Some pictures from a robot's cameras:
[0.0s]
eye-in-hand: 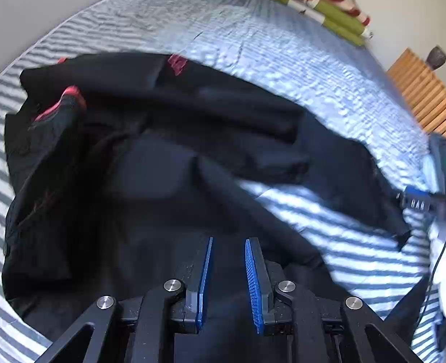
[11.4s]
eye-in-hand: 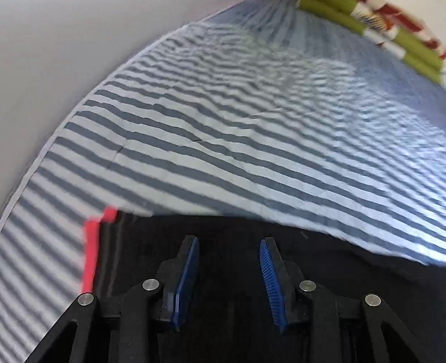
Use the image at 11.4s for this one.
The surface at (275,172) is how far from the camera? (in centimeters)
24.3 centimetres

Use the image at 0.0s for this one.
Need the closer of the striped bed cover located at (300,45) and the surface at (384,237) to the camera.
The surface at (384,237)

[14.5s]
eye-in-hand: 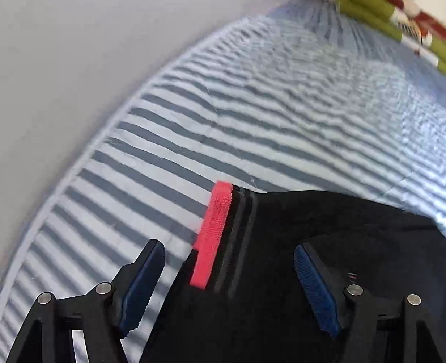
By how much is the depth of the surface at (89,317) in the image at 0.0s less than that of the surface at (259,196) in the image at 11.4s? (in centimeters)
16.9 centimetres

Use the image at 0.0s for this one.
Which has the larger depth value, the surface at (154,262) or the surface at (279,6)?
The surface at (279,6)

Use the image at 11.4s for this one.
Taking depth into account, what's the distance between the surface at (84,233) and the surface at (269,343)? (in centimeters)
19.8 centimetres

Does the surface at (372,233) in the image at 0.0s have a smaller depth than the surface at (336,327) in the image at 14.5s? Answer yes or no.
No

